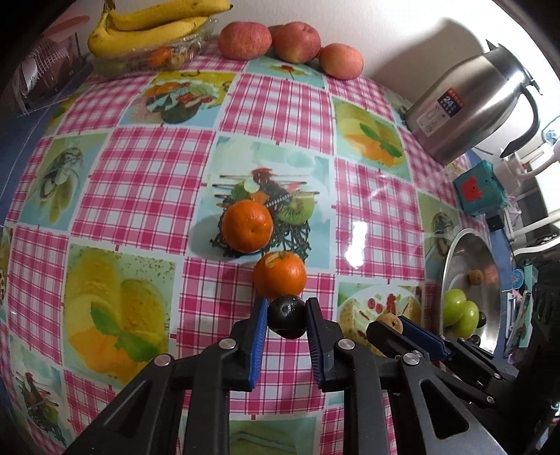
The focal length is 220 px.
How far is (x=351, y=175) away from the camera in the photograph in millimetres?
209

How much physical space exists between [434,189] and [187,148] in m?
0.322

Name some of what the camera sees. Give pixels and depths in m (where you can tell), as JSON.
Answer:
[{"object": "brown fruit", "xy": [387, 321], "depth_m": 0.145}, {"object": "steel kettle", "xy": [469, 104]}, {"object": "teal box", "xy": [480, 187]}, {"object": "small dark round fruit", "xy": [287, 316], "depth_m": 0.115}]

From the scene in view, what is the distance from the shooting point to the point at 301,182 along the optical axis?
0.624 ft

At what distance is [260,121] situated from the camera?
0.638 feet

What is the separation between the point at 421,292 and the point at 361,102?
27.8 cm

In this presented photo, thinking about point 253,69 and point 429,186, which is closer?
point 253,69

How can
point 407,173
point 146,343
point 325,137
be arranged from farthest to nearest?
point 407,173, point 325,137, point 146,343

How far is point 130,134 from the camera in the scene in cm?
15.5

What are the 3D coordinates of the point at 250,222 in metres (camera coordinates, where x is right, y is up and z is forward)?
(-0.022, 0.016, 0.138)

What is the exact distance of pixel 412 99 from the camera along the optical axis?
31.3cm

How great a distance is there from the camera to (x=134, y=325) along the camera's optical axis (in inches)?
4.94

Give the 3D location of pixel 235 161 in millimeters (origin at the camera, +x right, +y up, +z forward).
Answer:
(-43, 76, 178)

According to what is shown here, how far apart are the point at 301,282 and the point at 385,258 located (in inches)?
4.20

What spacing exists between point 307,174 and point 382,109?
22.0cm

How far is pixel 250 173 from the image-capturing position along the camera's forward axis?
17.9 centimetres

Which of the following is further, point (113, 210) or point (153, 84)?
point (153, 84)

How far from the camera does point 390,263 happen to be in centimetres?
19.6
